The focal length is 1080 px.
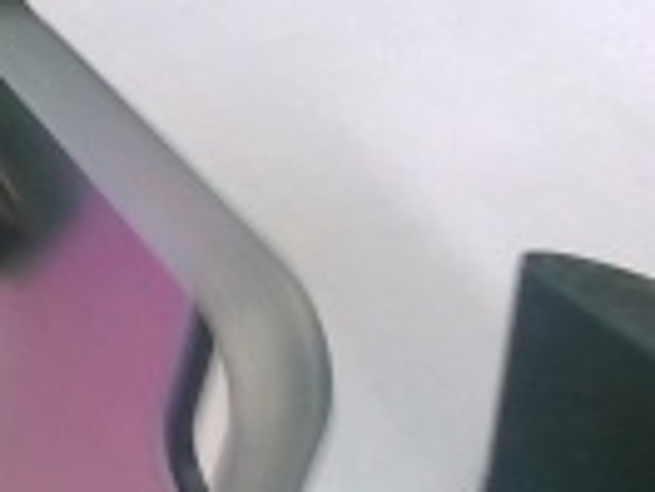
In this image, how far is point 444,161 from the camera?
0.363 m

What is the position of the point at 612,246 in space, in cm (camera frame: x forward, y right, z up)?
(33.4, 7.8, -0.1)

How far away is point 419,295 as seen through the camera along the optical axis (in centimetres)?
32.3

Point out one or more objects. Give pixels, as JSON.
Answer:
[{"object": "case", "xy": [96, 479]}]

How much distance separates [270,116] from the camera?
38.5cm

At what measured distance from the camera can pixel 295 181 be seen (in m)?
0.361

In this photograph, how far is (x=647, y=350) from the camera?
84 mm

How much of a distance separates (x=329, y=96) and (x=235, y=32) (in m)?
0.055

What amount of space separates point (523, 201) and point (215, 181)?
96 mm

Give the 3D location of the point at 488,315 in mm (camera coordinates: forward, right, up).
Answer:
(317, 43, -20)

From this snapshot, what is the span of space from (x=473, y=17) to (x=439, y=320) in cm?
14.3

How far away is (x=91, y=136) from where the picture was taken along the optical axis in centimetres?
13.4

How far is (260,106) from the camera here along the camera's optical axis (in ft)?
1.274

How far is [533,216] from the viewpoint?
0.343m
